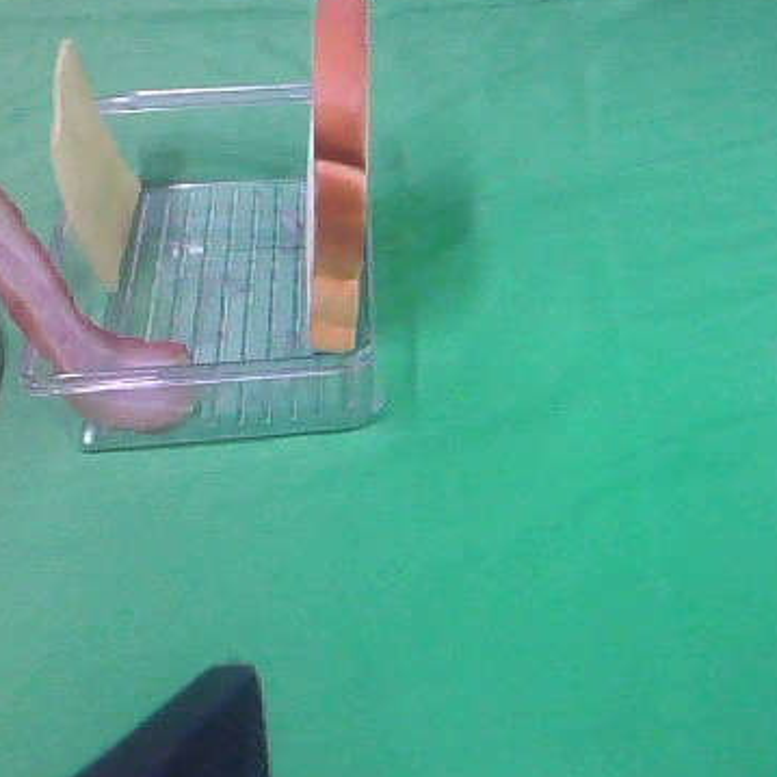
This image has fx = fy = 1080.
For the bacon strip at <9, 254>, what's the left/right correction for the gripper in inches?
Answer: 7.6 to the left
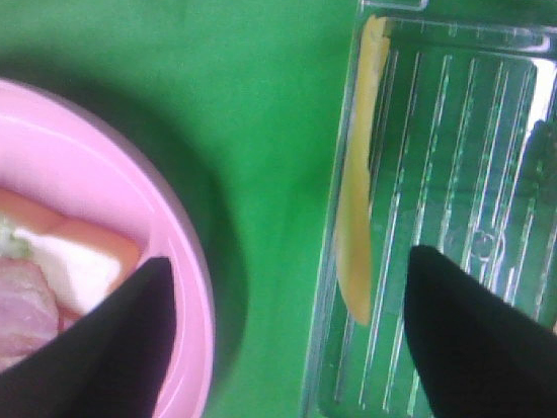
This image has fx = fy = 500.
For the round pink plate at <25, 140>, what's the left/right correction for the gripper in inches?
Answer: 4.4 to the left
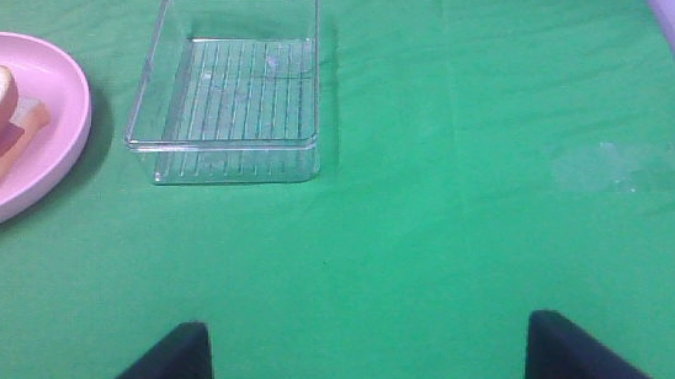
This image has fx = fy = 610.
For the bread slice at <32, 116>, what's the left/right correction for the gripper in inches?
Answer: 9.4 to the left
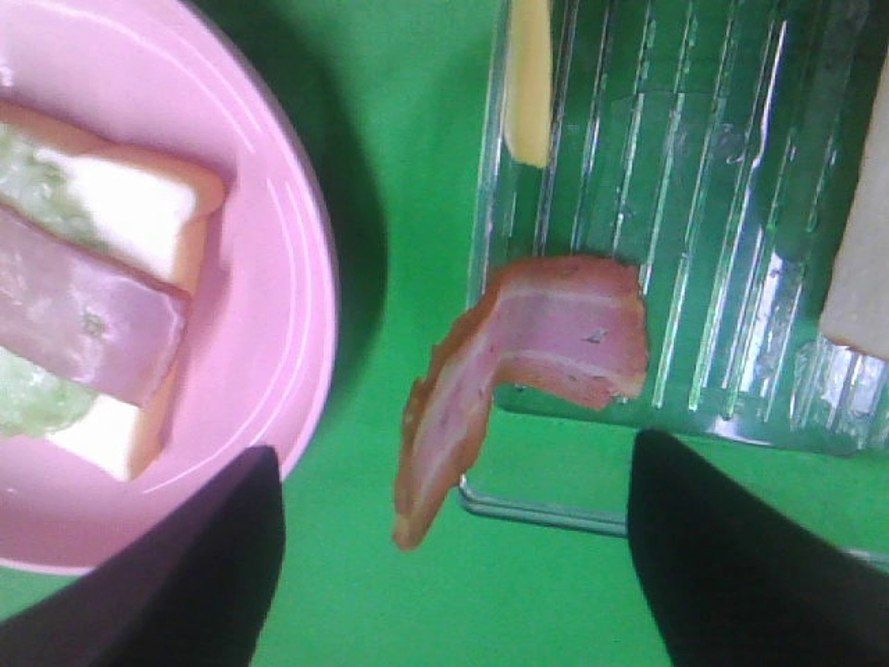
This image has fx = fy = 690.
For the bread slice at <149, 200>, what's the left/right correction for the gripper in inches?
Answer: 3.3 to the left
